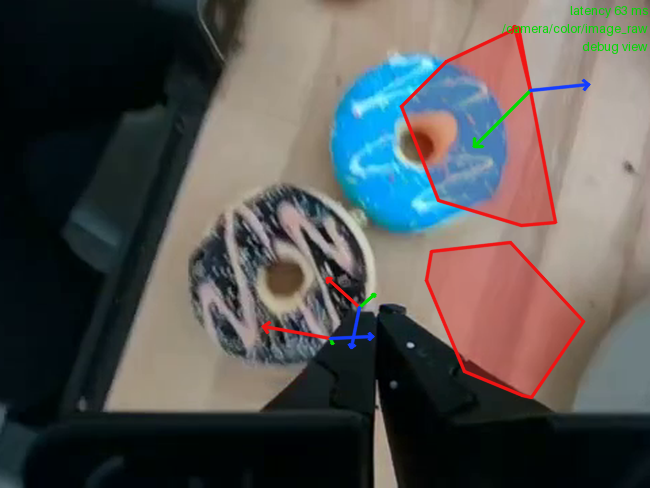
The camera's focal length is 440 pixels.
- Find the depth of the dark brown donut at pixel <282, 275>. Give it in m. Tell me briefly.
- I'd say 0.190 m.
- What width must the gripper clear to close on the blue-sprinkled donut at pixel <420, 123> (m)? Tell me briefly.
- About 0.079 m across.
